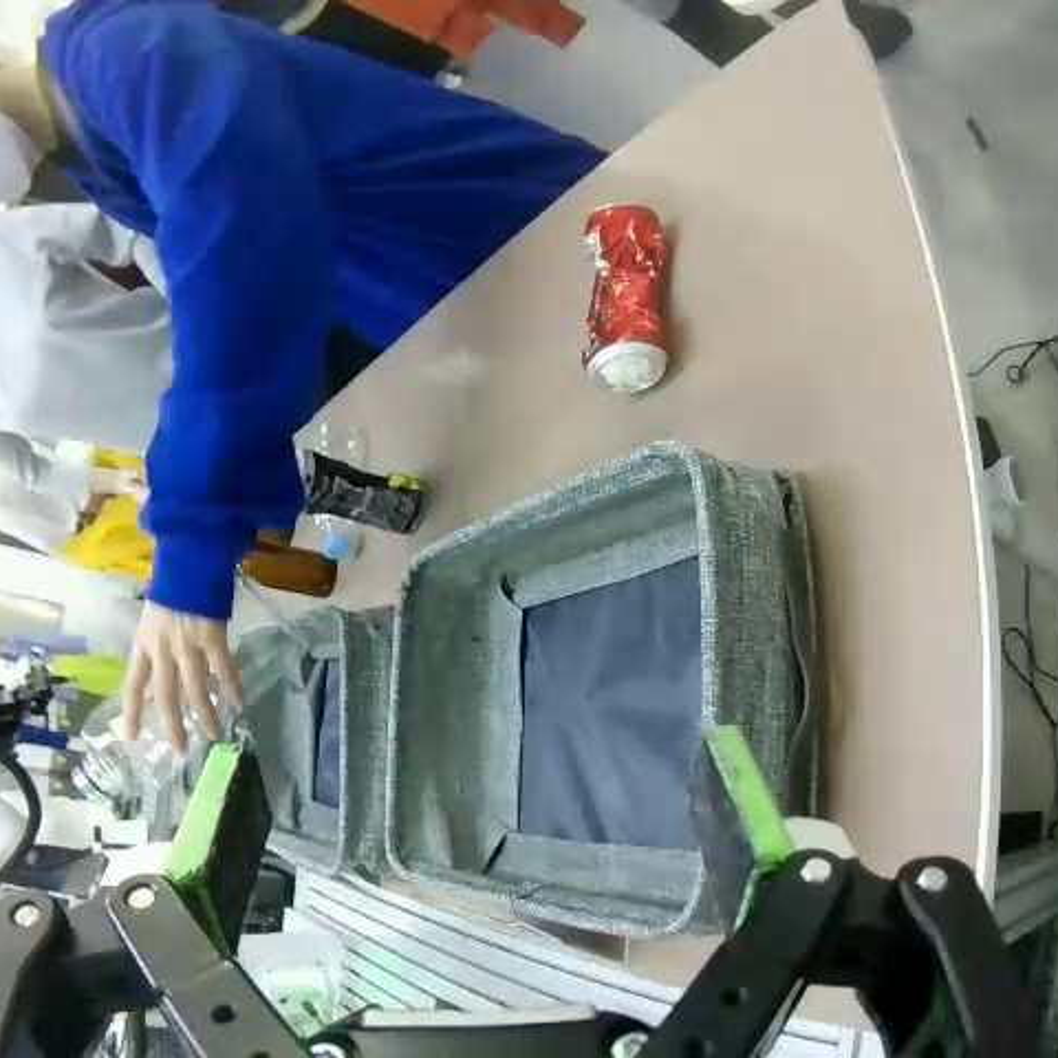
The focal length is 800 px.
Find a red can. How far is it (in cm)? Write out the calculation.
Position in the image: (627, 243)
Endpoints: (591, 298), (662, 298)
Span in pixels = 662 - 591 = 71 px
Real span ≈ 4.6 cm
Depth = focal length * real span / span in pixels = 800 * 4.6 / 71 = 51.8 cm
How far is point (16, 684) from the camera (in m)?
1.048
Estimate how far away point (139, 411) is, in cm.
117.4
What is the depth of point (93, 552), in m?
2.490
